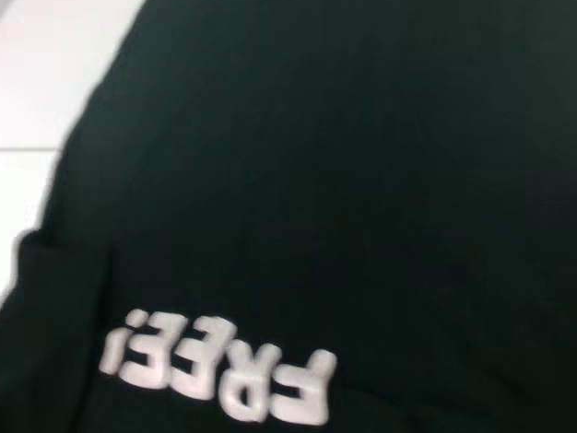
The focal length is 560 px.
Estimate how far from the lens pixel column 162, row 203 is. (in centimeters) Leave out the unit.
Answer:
46.3
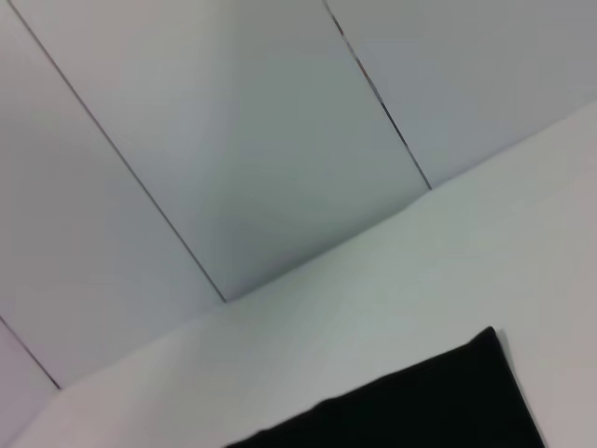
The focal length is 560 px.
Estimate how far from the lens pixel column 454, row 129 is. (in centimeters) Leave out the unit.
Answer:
76.5
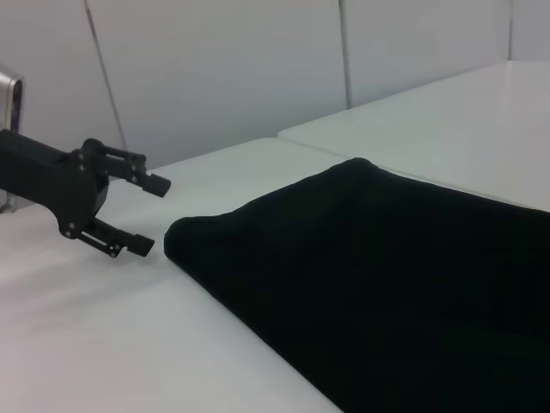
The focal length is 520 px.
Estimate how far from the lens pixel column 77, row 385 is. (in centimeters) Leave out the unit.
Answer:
34.3
